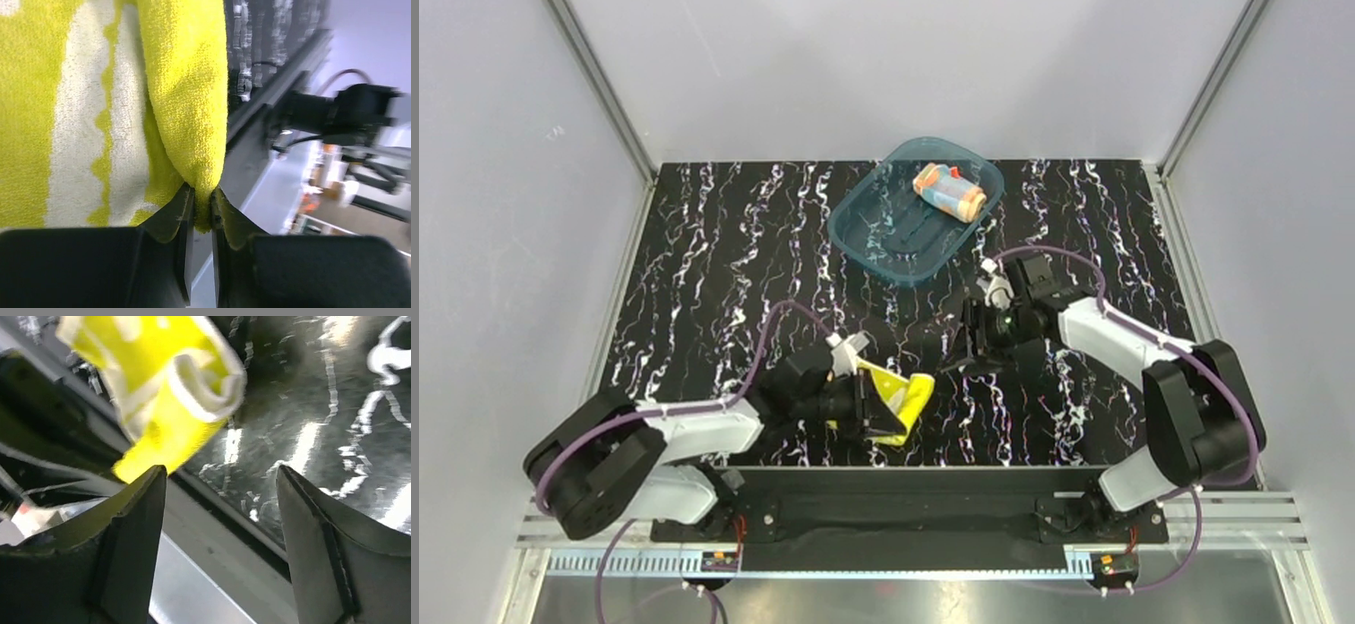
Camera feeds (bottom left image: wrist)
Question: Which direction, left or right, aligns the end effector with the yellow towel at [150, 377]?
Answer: It's left for the yellow towel at [150, 377].

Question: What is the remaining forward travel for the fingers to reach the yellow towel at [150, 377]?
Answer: 4.9 in or so.

